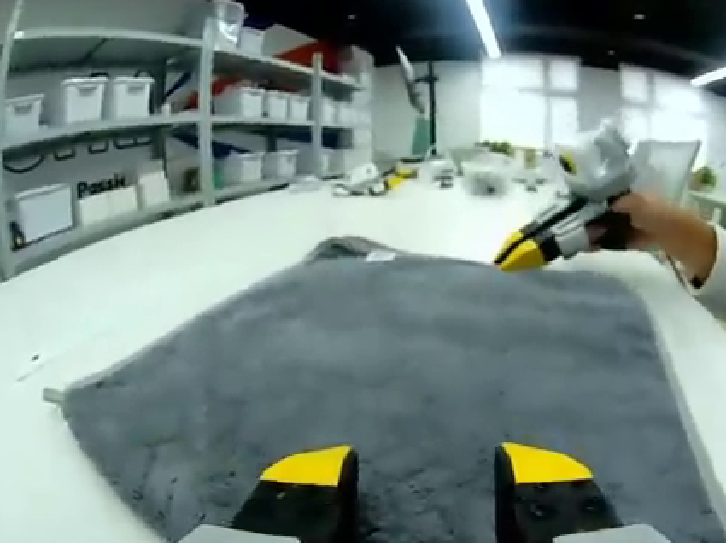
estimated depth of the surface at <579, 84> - 15 ft
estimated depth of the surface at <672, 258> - 1 ft
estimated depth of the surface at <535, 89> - 17 ft
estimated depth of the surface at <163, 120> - 6 ft
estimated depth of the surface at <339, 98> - 15 ft
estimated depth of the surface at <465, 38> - 15 ft
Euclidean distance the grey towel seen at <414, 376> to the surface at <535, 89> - 21 ft
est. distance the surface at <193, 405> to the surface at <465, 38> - 20 ft
